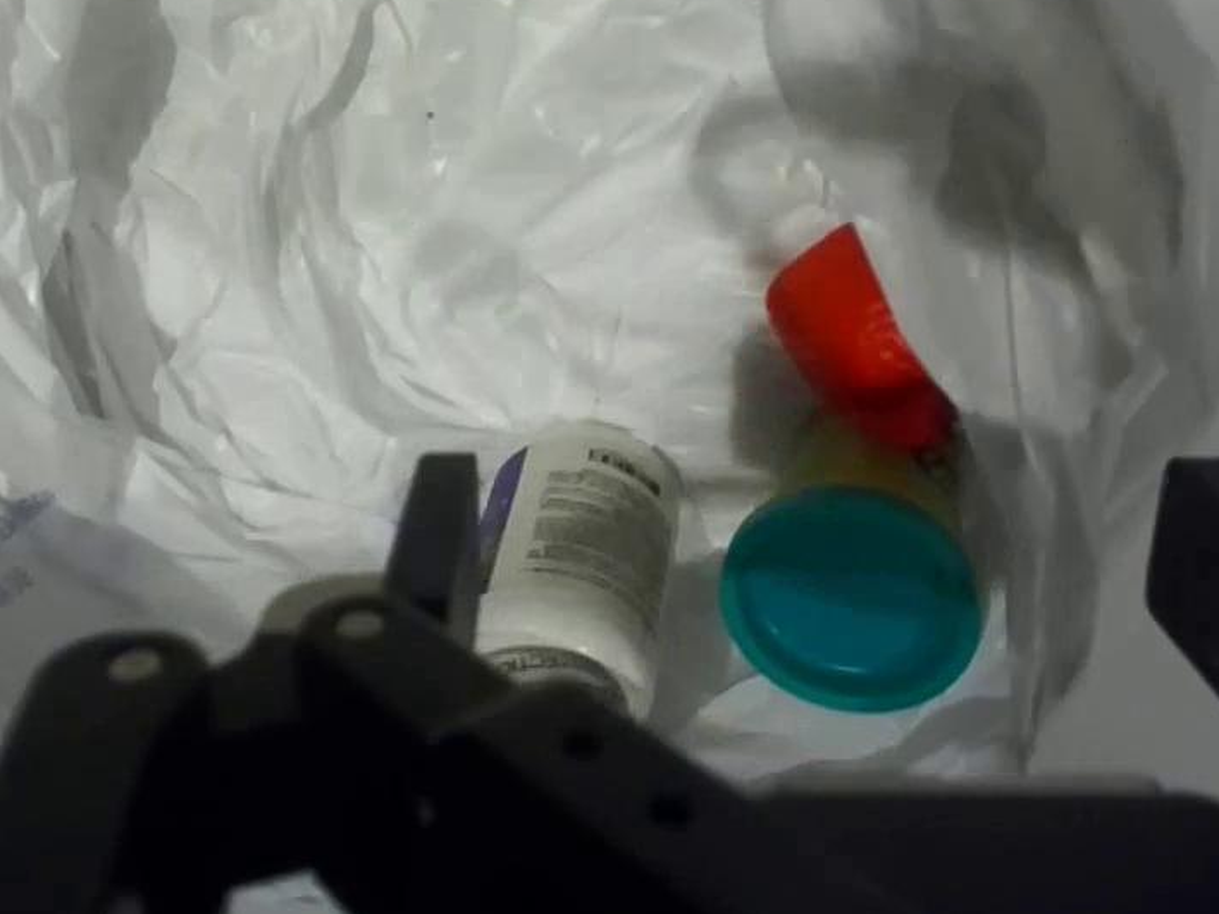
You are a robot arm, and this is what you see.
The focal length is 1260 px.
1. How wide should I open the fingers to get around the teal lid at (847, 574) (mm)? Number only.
51
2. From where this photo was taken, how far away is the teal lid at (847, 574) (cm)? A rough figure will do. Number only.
25
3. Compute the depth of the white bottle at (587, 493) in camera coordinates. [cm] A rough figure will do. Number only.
29
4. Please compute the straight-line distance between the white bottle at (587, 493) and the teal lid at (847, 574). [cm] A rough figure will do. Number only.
6
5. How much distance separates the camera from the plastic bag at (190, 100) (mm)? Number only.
294
